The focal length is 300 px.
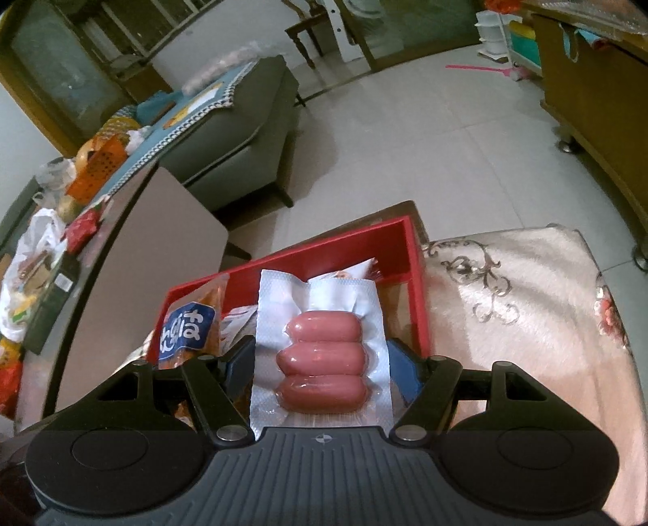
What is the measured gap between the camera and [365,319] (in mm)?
143

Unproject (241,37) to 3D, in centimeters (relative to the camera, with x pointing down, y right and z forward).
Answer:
(-221.0, -75.8, 209.3)

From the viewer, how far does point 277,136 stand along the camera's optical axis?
887mm

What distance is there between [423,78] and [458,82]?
19.3cm

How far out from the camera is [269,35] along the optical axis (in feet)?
6.870

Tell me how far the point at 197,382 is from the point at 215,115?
0.728 metres

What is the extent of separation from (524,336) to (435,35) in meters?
1.678

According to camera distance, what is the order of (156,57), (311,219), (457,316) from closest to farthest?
(457,316)
(311,219)
(156,57)

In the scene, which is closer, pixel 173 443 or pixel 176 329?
pixel 173 443

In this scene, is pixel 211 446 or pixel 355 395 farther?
pixel 355 395

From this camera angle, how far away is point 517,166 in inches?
23.72

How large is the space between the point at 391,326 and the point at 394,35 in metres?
1.657

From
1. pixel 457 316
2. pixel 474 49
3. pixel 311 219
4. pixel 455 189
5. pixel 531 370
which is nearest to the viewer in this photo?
pixel 531 370

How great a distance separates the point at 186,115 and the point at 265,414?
2.587 ft

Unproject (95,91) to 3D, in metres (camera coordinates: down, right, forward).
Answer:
(-1.305, -1.618, 1.383)

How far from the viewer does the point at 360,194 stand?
0.819 metres

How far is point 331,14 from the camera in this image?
4.652 ft

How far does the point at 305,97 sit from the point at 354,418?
1.829 m

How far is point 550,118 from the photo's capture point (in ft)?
2.035

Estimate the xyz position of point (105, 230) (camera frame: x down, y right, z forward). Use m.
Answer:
(-0.088, -0.433, 0.484)

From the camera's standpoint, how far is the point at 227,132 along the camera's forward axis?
0.673 m

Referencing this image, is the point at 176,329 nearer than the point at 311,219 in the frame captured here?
Yes

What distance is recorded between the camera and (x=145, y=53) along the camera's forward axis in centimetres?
210.3
